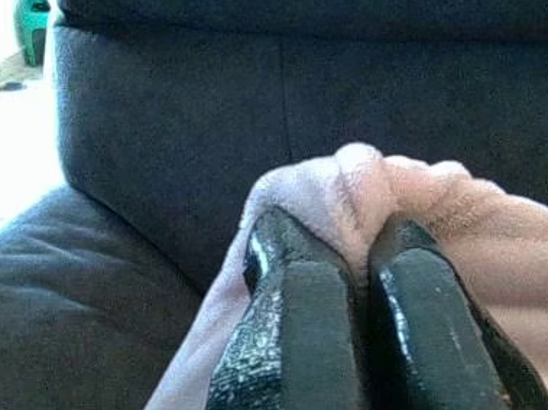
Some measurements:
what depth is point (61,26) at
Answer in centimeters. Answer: Around 60.5 centimeters.
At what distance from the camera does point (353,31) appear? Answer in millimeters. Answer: Around 512 millimeters.
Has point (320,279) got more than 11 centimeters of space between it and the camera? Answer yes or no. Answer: No.
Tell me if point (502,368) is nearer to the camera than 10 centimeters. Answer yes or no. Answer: Yes.
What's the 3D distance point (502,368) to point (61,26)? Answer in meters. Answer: Around 0.632 meters.
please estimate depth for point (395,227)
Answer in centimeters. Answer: Around 9.1 centimeters.
